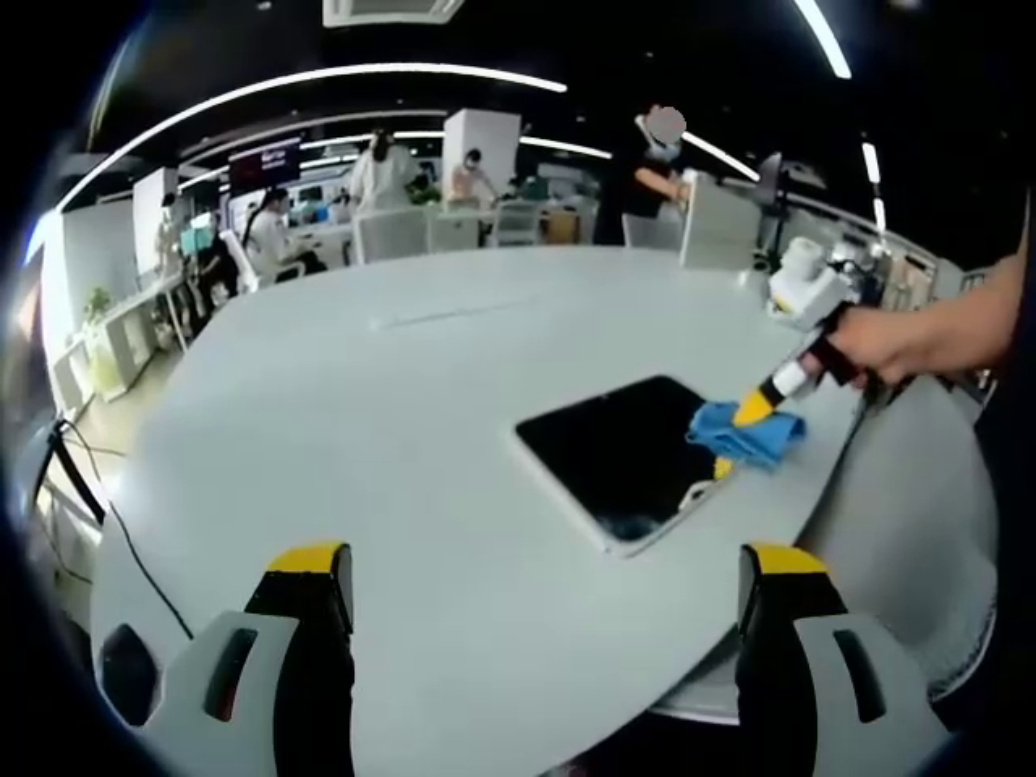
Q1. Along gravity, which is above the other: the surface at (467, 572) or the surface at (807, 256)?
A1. The surface at (807, 256) is higher.

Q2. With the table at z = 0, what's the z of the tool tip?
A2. I'd estimate 3.9 in.

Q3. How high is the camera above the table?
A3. It's 8.3 in up.

